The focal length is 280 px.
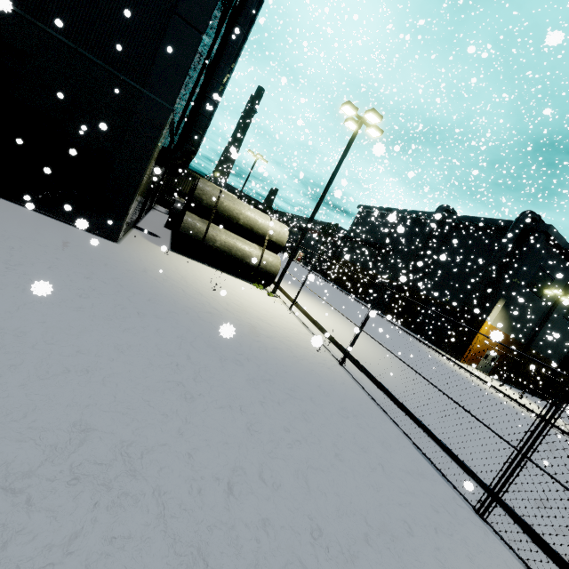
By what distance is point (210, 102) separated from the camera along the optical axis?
1371 cm

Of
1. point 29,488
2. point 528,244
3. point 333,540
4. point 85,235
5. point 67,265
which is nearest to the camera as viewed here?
point 29,488

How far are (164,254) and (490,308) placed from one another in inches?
1233

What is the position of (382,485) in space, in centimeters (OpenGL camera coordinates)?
(162, -332, -470)

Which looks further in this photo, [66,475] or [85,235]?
[85,235]

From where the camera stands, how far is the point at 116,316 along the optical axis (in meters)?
5.61

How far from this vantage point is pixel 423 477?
5551 millimetres

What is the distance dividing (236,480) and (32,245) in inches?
282

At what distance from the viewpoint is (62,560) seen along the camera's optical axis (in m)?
2.09

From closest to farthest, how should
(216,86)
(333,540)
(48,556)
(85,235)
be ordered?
(48,556) < (333,540) < (85,235) < (216,86)

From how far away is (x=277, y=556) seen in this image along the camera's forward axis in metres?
2.84

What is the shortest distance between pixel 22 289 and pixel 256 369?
4570 millimetres

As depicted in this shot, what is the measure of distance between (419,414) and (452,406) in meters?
3.98

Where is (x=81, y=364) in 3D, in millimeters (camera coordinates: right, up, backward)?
(-2844, -1114, -3982)

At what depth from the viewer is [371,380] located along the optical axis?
32.4 ft

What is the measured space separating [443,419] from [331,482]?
22.1 ft

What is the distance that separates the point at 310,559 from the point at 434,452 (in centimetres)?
524

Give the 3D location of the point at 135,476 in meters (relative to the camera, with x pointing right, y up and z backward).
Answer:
(-1.51, -1.95, -2.89)

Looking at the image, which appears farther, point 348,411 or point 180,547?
point 348,411

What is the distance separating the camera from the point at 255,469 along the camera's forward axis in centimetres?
373

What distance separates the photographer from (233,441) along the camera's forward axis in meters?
4.02

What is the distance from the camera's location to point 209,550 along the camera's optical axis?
2604 millimetres

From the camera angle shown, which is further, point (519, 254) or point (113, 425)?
point (519, 254)
